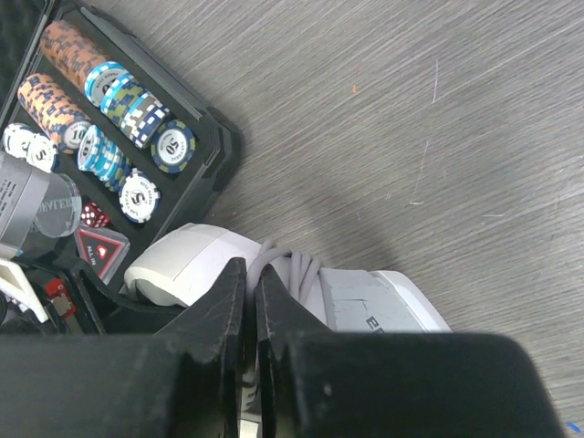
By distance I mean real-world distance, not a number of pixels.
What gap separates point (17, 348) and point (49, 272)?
0.579ft

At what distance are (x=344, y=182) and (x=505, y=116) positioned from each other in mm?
109

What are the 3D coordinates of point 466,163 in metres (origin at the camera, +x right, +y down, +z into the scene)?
(0.113, -0.036, 0.267)

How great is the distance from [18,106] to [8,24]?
7.1 centimetres

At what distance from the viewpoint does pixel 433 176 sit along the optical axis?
27.4 centimetres

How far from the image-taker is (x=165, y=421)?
0.111ft

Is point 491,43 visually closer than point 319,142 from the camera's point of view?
Yes

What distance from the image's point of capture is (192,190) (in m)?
0.287

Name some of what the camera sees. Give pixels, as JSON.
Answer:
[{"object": "headband", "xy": [373, 297]}]

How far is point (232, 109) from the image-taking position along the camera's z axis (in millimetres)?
327

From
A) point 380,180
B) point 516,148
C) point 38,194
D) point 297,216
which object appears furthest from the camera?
point 297,216

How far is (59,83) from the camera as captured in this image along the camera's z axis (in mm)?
328

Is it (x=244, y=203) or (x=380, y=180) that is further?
(x=244, y=203)

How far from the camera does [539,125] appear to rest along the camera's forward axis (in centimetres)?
25.2

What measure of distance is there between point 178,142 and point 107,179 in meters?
0.078

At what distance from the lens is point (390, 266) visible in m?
0.288

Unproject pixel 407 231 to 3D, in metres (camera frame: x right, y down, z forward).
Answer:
(0.080, 0.009, 0.283)

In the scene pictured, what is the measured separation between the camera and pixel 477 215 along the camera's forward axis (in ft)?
0.875
